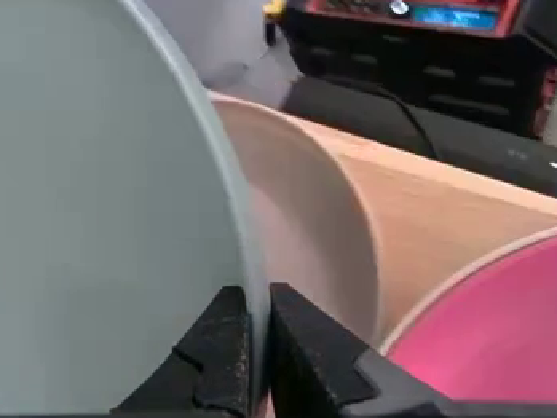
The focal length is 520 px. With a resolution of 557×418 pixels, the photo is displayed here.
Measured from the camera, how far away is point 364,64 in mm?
1149

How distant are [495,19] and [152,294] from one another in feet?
3.132

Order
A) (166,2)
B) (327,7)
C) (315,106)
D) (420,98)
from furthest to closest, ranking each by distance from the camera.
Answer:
(166,2), (420,98), (327,7), (315,106)

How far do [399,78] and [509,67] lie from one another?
223 mm

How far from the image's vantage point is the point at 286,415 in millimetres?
84

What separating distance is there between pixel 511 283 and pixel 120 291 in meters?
0.124

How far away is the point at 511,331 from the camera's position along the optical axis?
18.6 cm

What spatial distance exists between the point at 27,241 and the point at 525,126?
3.708 feet

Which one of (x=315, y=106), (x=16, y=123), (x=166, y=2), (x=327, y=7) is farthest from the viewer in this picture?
(x=166, y=2)

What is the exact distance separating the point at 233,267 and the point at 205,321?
2.5 cm

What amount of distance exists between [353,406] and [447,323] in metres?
0.124

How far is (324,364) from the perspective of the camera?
0.071m

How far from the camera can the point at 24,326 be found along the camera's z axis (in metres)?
0.143

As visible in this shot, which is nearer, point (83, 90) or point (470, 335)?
point (83, 90)

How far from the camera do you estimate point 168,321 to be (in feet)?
0.400

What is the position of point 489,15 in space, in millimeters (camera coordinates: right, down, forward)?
(351, -328, 933)

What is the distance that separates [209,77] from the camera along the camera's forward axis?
5.202ft

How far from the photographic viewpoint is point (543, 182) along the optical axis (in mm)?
709

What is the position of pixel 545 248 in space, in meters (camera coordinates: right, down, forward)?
(0.081, 0.012, 0.172)

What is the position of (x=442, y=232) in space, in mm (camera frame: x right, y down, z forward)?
(69, 10, 231)

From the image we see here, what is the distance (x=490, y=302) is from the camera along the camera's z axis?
0.179m

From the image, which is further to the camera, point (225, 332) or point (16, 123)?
point (16, 123)

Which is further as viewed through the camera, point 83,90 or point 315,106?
point 315,106
